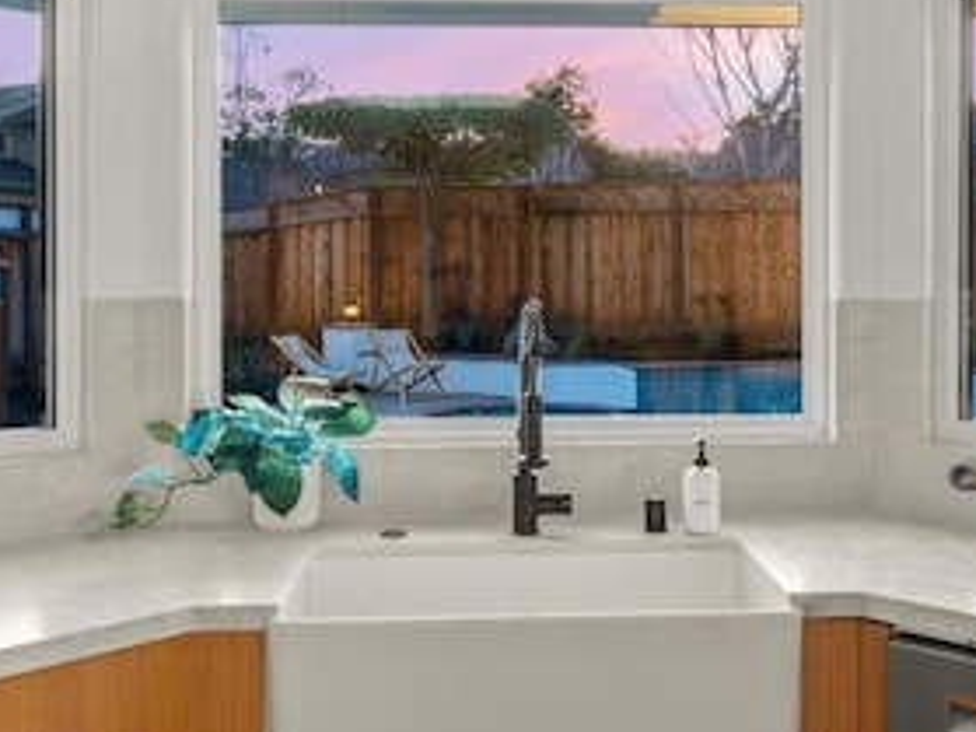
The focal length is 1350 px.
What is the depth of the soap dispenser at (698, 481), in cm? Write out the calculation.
Edges: (701, 438), (701, 535)
Actual size ≈ 18.5 cm
Apparent size = 535 − 438 = 97 px
Depth = focal length × actual size ÷ apparent size = 1350 × 18.5 ÷ 97 = 257.5 cm
